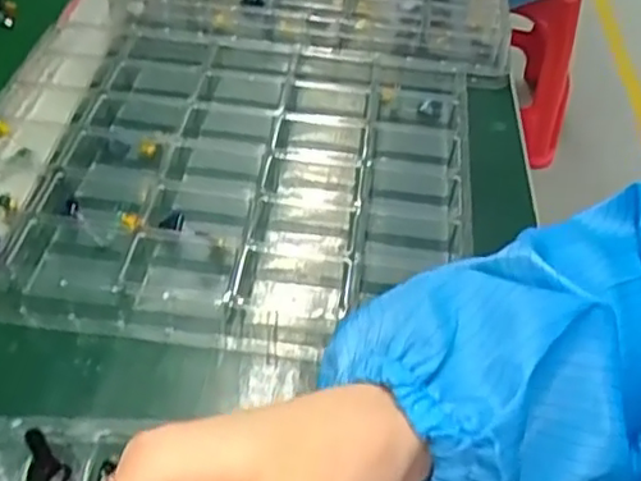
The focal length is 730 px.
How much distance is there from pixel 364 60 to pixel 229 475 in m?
0.387

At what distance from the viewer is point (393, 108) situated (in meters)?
0.507

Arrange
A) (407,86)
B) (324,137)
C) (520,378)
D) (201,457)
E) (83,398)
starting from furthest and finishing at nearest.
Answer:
(407,86), (324,137), (83,398), (520,378), (201,457)

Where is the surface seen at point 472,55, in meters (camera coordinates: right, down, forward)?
(0.112, -0.136, 0.537)

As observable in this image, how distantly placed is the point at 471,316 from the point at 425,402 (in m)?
0.045

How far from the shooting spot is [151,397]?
1.126 ft

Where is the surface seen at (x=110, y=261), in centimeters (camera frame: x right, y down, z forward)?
(-11.3, 1.1, 39.6)

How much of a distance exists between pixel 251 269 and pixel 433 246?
0.343ft

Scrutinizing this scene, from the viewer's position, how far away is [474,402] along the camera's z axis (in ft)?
0.769

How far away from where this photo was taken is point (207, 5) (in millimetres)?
539

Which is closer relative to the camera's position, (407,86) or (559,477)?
(559,477)

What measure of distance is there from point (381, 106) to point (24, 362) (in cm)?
28.4

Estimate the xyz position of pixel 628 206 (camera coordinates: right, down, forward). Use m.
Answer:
(0.157, -0.017, 0.372)

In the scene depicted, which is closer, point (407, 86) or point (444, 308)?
point (444, 308)

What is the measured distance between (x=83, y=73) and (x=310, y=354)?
27.5 cm

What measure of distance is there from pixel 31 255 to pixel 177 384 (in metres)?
0.119

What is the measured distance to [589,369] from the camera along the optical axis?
0.259 metres

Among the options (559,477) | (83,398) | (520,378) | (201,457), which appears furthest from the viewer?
(83,398)

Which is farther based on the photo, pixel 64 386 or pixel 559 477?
pixel 64 386

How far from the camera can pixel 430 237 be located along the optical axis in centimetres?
41.9

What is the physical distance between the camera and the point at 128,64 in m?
0.502

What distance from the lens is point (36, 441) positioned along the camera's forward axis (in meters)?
0.295

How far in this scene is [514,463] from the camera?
226 millimetres
